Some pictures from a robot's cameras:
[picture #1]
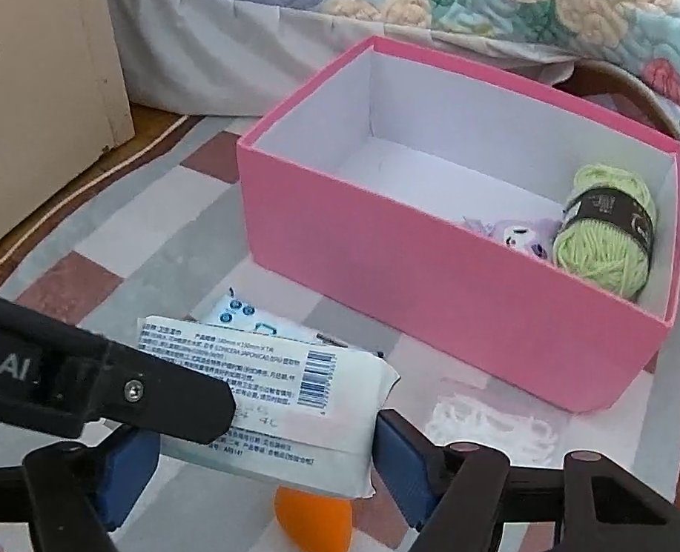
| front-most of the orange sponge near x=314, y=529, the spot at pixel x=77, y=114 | the orange sponge near x=314, y=529 |
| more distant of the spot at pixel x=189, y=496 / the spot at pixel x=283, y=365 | the spot at pixel x=189, y=496 |
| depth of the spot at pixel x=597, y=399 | 316 millimetres |
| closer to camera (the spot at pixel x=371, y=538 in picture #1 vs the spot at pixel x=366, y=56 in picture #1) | the spot at pixel x=371, y=538 in picture #1 |
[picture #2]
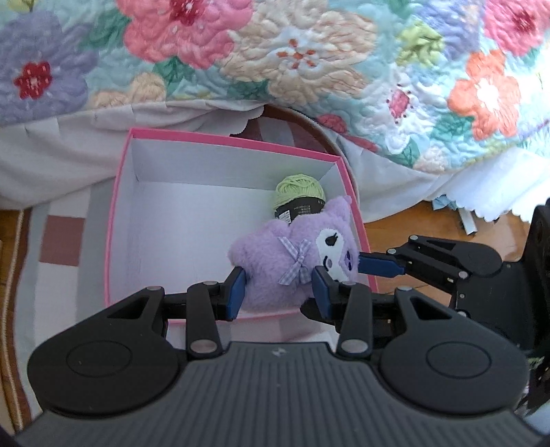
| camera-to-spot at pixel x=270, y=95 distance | 293 millimetres |
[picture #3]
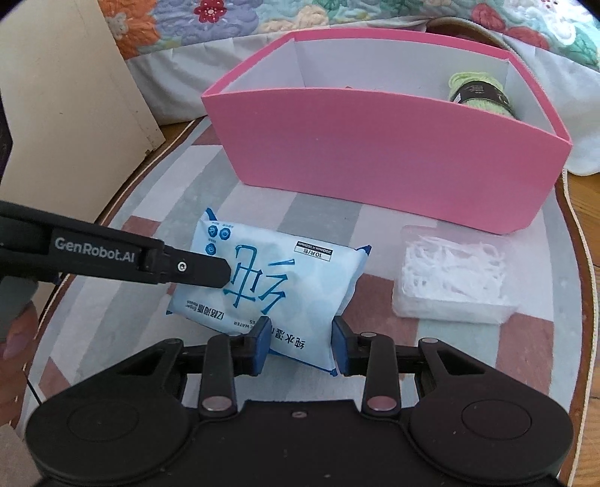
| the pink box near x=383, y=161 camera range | 188 millimetres |
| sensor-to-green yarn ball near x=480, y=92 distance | 194 millimetres |
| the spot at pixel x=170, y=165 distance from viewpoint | 342 millimetres |
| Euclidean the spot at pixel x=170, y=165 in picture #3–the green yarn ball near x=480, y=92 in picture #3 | 389 millimetres |
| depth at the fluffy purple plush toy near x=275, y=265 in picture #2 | 148 millimetres |
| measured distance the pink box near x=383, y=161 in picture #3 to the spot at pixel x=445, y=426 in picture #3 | 181 millimetres |
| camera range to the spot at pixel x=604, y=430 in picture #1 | 332 millimetres |
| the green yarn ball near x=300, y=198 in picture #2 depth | 339 millimetres |
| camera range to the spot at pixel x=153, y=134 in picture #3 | 371 millimetres |
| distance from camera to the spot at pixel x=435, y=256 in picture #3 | 171 millimetres |
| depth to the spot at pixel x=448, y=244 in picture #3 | 173 millimetres |
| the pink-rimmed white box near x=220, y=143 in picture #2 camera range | 292 millimetres |
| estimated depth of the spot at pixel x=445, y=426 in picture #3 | 46 millimetres |
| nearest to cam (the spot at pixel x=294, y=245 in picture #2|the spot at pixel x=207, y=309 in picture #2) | the spot at pixel x=207, y=309 in picture #2 |
